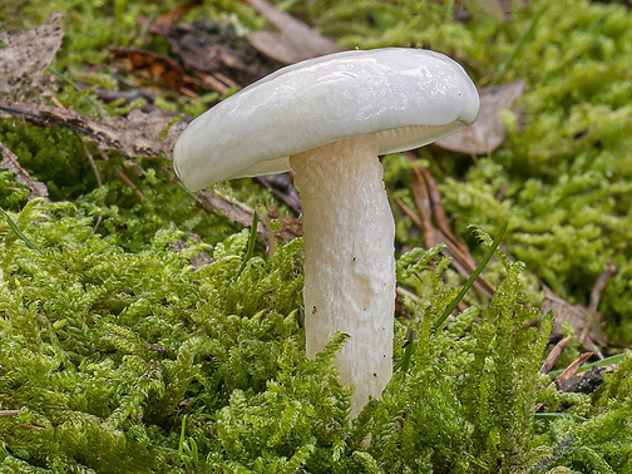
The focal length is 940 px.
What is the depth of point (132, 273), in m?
0.20
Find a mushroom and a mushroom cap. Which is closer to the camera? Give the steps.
Mushroom: at (336, 178), depth ≈ 18.0 cm
Mushroom cap: at (329, 113), depth ≈ 15.9 cm
Comparison: 15.9 < 18.0
Closer to the camera: mushroom cap
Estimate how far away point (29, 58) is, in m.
0.24
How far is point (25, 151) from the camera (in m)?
0.23
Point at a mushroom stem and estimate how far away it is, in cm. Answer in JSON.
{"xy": [347, 261], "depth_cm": 18.3}
